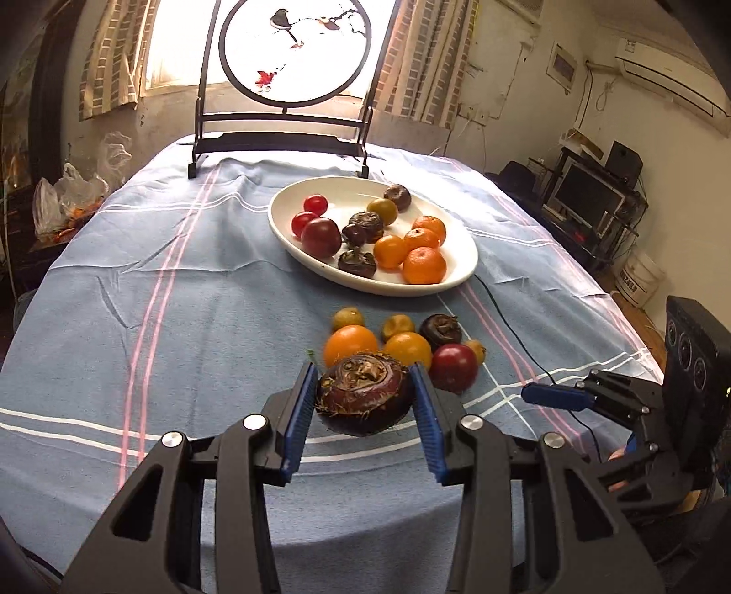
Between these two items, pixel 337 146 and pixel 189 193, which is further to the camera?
pixel 337 146

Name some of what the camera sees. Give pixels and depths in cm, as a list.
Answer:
- white oval plate [462,247]: 34.3 cm
- dark purple wrinkled round fruit [363,395]: 9.7 cm

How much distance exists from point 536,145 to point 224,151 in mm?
1713

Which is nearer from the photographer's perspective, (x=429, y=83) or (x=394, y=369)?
(x=394, y=369)

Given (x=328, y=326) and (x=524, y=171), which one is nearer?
(x=328, y=326)

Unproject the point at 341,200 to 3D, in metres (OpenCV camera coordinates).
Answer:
(-0.031, -0.147, 0.394)

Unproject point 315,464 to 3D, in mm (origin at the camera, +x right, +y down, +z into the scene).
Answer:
(-29, 100, 149)

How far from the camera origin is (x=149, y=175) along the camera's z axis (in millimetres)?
360

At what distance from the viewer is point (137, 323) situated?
181 mm

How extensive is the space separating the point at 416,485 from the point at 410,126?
55.22 inches

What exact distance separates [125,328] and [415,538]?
0.26 meters

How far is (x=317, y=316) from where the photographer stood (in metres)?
0.24

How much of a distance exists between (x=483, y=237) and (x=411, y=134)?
100.3cm

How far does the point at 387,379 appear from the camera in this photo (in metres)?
0.10

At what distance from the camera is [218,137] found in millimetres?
438

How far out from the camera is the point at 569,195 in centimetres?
126.9

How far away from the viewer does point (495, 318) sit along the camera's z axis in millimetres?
294

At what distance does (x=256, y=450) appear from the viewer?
6.8 centimetres
